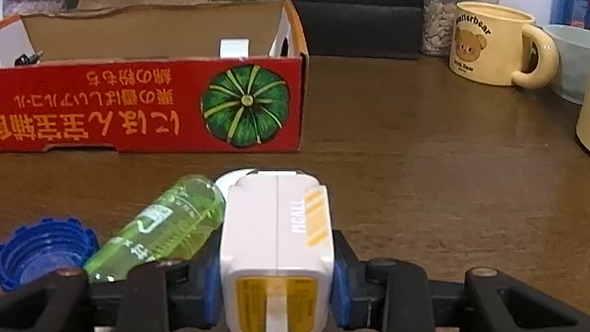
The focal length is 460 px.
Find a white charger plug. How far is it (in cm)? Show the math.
Pixel: (278, 254)
Edges: (219, 261), (334, 261)
Size in the image = 334 - 219 = 115 px
True size ≈ 2.9 cm
Depth = focal length · true size / size in the image = 460 · 2.9 / 115 = 11.6 cm
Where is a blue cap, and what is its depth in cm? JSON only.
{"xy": [42, 252], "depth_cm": 20.5}
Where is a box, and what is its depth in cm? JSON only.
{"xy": [106, 111], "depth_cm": 31.0}
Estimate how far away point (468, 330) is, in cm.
8.1
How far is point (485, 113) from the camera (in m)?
0.402
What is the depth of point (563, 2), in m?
0.585
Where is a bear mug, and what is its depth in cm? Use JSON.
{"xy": [493, 43], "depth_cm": 45.7}
